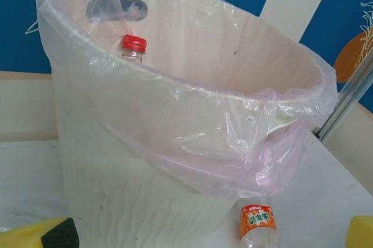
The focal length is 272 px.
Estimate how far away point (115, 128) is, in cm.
19.5
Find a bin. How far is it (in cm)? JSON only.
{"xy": [157, 192], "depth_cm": 23.1}
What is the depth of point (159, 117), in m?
0.18
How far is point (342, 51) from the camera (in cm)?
63.7
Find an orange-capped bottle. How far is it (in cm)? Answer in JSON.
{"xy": [258, 240], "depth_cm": 39.2}
